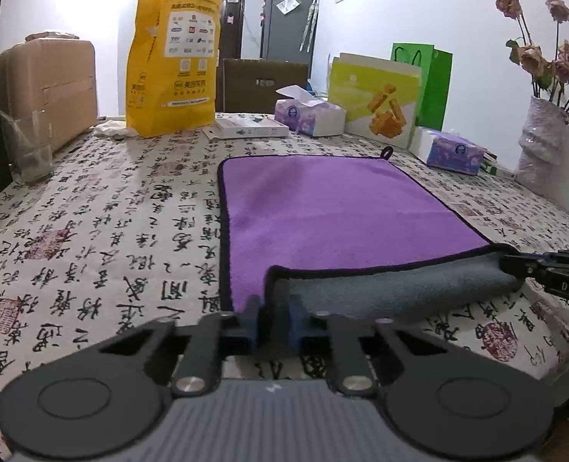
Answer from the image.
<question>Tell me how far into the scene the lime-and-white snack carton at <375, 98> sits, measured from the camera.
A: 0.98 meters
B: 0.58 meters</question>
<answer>B</answer>
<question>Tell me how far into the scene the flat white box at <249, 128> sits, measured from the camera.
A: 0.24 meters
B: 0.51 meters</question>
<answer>B</answer>
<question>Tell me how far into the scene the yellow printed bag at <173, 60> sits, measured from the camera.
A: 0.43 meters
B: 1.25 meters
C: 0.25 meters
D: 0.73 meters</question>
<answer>A</answer>
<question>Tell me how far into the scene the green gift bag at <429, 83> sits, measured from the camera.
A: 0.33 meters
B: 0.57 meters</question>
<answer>B</answer>
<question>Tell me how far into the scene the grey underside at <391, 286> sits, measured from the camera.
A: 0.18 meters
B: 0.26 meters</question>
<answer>A</answer>
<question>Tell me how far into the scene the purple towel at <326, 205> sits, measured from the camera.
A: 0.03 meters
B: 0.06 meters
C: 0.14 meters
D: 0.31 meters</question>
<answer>D</answer>
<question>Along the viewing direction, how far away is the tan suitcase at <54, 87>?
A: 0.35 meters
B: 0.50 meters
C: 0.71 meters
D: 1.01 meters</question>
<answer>A</answer>
